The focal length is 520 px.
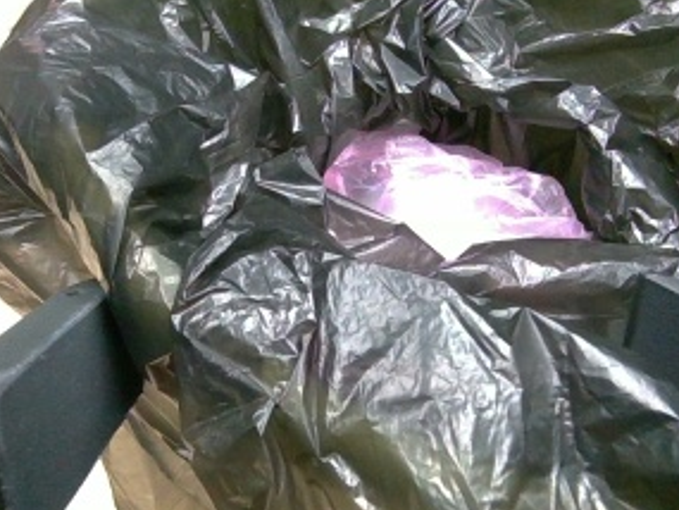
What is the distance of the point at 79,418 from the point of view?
0.238ft

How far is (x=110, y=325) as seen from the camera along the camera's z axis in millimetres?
80

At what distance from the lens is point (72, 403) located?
7.1 cm

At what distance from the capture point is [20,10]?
0.431 meters

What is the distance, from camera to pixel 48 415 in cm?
6.5

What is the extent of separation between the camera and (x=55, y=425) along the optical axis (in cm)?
6.7
